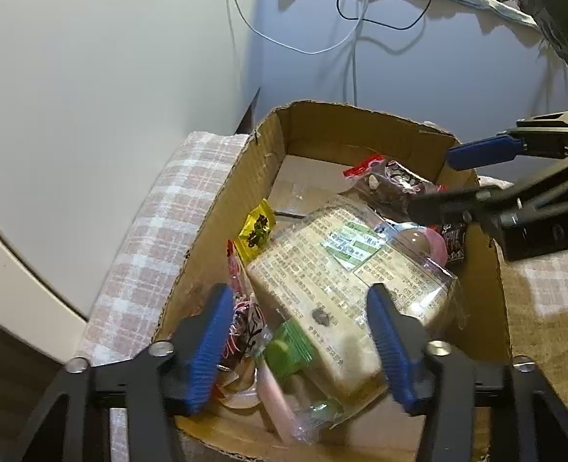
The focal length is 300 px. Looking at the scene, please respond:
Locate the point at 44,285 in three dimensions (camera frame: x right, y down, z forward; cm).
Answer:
(-15.7, 3.8, 14.9)

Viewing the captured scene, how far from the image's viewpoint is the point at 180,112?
311mm

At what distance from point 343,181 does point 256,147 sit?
9.0 cm

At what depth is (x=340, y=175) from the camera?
0.278 m

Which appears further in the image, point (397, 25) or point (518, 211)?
point (397, 25)

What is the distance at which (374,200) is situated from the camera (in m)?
0.242

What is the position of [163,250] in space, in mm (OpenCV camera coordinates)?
(-95, 16, 226)

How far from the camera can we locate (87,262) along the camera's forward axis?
197mm

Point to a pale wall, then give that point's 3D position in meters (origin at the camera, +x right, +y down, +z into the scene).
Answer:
(84, 81), at (-0.137, -0.097, 0.153)

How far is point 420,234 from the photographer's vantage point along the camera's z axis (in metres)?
0.199

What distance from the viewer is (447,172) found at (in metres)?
0.246

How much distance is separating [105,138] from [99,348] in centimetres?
15.3

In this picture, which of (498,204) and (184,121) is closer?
(498,204)

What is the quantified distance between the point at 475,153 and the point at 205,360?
19.9 centimetres

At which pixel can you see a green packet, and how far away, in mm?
[288, 348], 148 mm

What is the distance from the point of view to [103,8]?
140 millimetres

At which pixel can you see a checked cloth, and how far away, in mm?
(143,229), 238 mm

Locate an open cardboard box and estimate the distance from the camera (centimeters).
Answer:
[227,200], 18.9 centimeters

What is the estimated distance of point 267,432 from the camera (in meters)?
0.143

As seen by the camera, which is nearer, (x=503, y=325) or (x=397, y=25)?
(x=503, y=325)

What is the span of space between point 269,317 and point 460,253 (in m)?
0.139

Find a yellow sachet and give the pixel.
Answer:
(256, 229)
